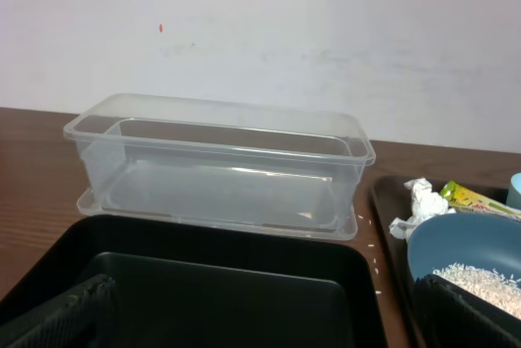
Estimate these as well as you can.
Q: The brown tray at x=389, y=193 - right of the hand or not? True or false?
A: True.
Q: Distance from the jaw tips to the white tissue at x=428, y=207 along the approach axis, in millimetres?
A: 259 millimetres along the approach axis.
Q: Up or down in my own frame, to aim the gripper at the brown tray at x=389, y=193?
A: In gripper coordinates, the vertical direction toward the brown tray at x=389, y=193 is down.
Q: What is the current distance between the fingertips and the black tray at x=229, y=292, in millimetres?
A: That's about 211 millimetres.
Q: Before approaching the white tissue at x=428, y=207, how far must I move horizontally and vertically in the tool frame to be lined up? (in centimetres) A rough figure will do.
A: Go 20 centimetres to the right and 13 centimetres down.
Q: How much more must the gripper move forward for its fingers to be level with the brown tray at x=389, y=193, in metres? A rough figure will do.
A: That'd be 0.33 metres.
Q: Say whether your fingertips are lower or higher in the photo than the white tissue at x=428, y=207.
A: In the photo, the fingertips appear lower than the white tissue at x=428, y=207.
